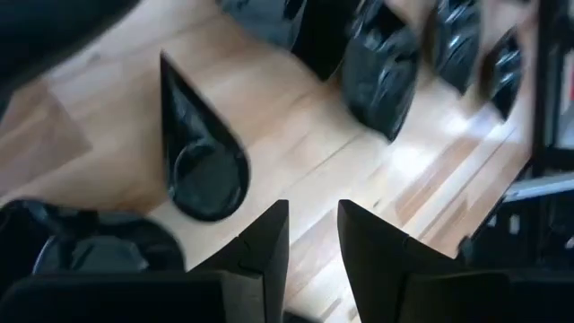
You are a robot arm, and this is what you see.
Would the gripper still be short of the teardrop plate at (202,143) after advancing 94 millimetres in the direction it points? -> no
